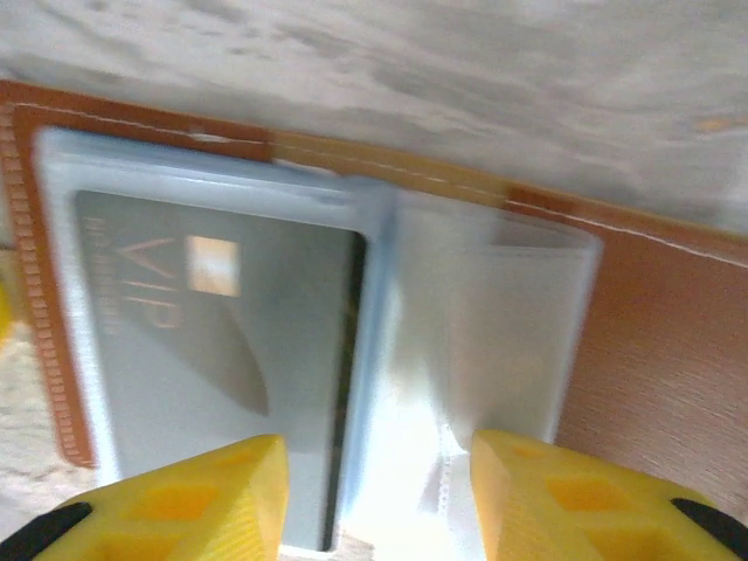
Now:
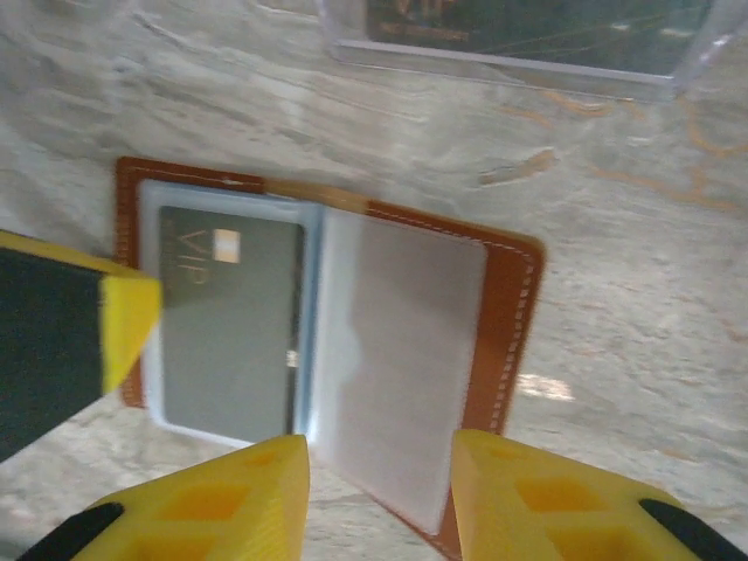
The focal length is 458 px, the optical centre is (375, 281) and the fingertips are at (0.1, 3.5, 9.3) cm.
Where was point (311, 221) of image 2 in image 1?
[375, 224]
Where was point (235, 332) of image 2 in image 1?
[238, 403]
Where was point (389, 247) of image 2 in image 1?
[518, 263]
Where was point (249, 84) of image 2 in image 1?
out of view
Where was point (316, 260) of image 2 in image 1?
[380, 291]
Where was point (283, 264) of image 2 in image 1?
[324, 301]
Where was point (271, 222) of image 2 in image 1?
[301, 227]
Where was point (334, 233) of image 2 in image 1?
[410, 236]
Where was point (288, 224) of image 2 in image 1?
[333, 232]
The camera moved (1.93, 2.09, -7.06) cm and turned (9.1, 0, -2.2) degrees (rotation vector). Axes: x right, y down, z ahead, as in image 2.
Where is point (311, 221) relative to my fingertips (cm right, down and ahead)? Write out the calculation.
In image 1: (375, 224)
Lens distortion: small
Corrected for the turn = (375, 224) rotated by (-9.1, 0, 2.2) degrees = (376, 297)
Shift in y = 297 − 221 = 76 px
Pixels from centre = 297 − 281 = 16 px
Depth = (focal length × move down − pixels from centre × move ahead) / shift = (458 × 2.09 − 16 × (-7.06)) / 76 = (957.22 − (-112.96)) / 76 = 1070.18 / 76 = 14.1 cm
Right of the camera = (x − centre x) × depth / focal length = (311 − 375) × 14.1 / 458 = -2.0 cm
Down from the camera = (y − centre y) × depth / focal length = (221 − 281) × 14.1 / 458 = -1.8 cm
Offset = (right, down, depth) − fingertips = (-2.0, -1.8, 14.1) − (0.1, 3.5, 9.3) = (-2.1, -5.3, 4.8) cm
Would the fingertips close on that exact spot? no
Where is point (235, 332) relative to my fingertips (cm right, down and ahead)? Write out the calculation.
In image 1: (238, 403)
Lens distortion: small
Corrected for the turn = (238, 403) rotated by (-9.1, 0, 2.2) degrees = (224, 479)
Shift in y = 479 − 332 = 147 px
Pixels from centre = 479 − 281 = 198 px
Depth = (focal length × move down − pixels from centre × move ahead) / shift = (458 × 2.09 − 198 × (-7.06)) / 147 = (957.22 − (-1397.88)) / 147 = 2355.1 / 147 = 16.0 cm
Right of the camera = (x − centre x) × depth / focal length = (235 − 375) × 16.0 / 458 = -4.9 cm
Down from the camera = (y − centre y) × depth / focal length = (332 − 281) × 16.0 / 458 = 1.8 cm
Offset = (right, down, depth) − fingertips = (-4.9, 1.8, 16.0) − (0.1, 3.5, 9.3) = (-5.0, -1.7, 6.7) cm
Would the fingertips close on that exact spot? no
